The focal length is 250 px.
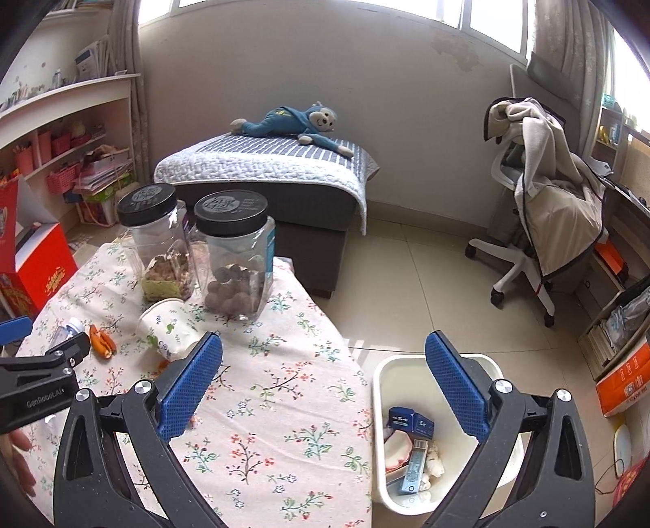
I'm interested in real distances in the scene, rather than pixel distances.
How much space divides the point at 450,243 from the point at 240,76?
1288mm

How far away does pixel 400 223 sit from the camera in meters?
1.23

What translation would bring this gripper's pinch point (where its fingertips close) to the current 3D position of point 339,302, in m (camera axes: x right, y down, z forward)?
(0.043, 0.076, 0.628)

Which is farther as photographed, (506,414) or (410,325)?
(410,325)

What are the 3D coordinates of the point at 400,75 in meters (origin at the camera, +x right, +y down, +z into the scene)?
(0.319, -0.809, 0.804)

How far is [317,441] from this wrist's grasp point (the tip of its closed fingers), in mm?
182

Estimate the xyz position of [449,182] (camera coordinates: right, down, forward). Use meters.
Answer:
(0.617, -0.413, 1.085)

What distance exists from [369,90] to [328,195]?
2.316 ft

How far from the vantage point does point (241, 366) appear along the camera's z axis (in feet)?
0.94

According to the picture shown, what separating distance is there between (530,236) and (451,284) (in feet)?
1.24

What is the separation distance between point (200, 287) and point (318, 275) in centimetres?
40.1

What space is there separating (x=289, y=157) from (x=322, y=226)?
0.19 metres

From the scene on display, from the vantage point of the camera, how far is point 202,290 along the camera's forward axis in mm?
324

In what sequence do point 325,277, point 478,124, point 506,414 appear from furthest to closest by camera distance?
point 478,124 → point 325,277 → point 506,414

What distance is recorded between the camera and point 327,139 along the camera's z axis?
67.1 centimetres

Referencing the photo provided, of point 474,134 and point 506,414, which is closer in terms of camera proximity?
point 506,414

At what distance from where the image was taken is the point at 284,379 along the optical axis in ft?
0.92

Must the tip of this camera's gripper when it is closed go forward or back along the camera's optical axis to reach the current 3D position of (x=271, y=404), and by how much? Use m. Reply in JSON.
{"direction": "forward", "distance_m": 0.123}

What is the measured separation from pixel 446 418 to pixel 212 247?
20.08 inches

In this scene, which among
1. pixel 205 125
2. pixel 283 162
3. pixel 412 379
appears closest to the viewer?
pixel 412 379

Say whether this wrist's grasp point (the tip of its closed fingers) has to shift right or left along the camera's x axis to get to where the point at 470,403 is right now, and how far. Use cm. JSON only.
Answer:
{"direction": "right", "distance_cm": 4.9}

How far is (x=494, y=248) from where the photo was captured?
1001mm

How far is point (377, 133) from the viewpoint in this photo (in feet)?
3.24

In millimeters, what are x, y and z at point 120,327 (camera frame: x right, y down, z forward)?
(-312, 94, 279)

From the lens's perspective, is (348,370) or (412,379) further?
(412,379)

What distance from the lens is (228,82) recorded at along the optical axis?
84.7 centimetres

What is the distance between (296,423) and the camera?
9.36 inches
